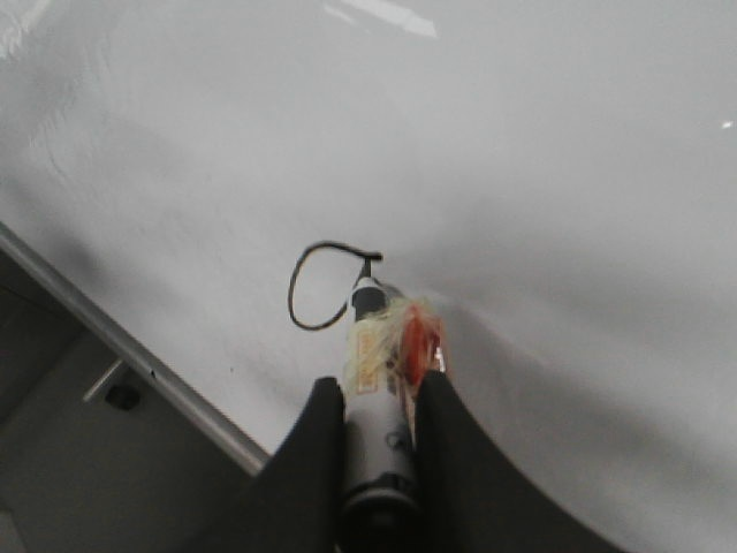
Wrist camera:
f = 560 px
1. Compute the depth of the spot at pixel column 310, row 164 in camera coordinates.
22 cm
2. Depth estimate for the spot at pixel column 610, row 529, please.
19 cm
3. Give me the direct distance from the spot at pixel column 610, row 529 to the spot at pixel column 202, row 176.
21 cm
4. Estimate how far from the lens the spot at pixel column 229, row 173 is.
24 cm
